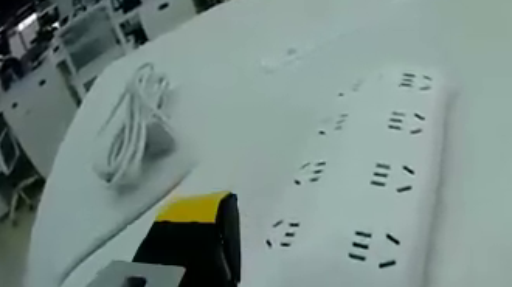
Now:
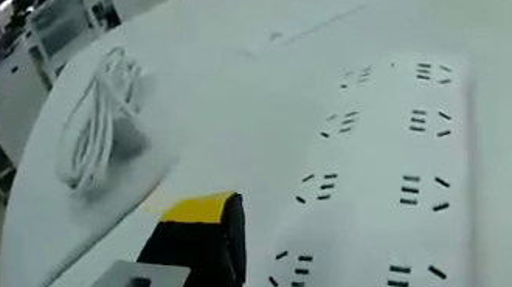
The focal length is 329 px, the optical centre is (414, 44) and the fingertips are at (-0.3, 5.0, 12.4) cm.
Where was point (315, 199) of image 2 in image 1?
[308, 181]
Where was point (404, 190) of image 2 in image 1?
[375, 174]
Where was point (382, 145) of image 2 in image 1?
[364, 140]
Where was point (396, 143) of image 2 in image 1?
[375, 138]
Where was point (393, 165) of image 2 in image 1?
[370, 155]
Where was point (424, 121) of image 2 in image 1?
[401, 121]
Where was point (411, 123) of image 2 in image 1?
[390, 122]
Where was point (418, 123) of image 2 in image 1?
[395, 122]
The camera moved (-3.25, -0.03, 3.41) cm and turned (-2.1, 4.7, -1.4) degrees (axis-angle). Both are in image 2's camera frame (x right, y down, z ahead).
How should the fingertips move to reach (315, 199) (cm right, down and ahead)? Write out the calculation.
Same point in image 1: (308, 181)
Lens distortion: too large to triangulate
Estimated depth ≈ 13.7 cm
Right of the camera ≈ -4.6 cm
Down from the camera ≈ 7.2 cm
From the fingertips = (right, down, depth) - fingertips = (-4.6, 7.2, 13.7) - (-0.3, 5.0, 12.4) = (-4.3, 2.2, 1.3) cm
Would closing now pinch that exact spot? no
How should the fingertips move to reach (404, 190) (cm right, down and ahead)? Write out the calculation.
Same point in image 1: (375, 174)
Lens distortion: large, but it has little effect on this depth
Without the rotation = (375, 174) rotated by (2.1, -4.7, 1.4) degrees = (345, 161)
Disparity in x = 345 - 404 = -59 px
Pixels from centre = 345 - 414 = -69 px
Depth = (focal length × move right - pixels from centre × move ahead) / disparity = (329 × (-3.25) - (-69) × 3.41) / (-59) = (-1069.25 - (-235.29)) / (-59) = -833.96 / (-59) = 14.1 cm
Right of the camera ≈ -0.5 cm
Down from the camera ≈ 6.7 cm
From the fingertips = (right, down, depth) - fingertips = (-0.5, 6.7, 14.1) - (-0.3, 5.0, 12.4) = (-0.2, 1.7, 1.7) cm
Would closing now pinch that exact spot? no
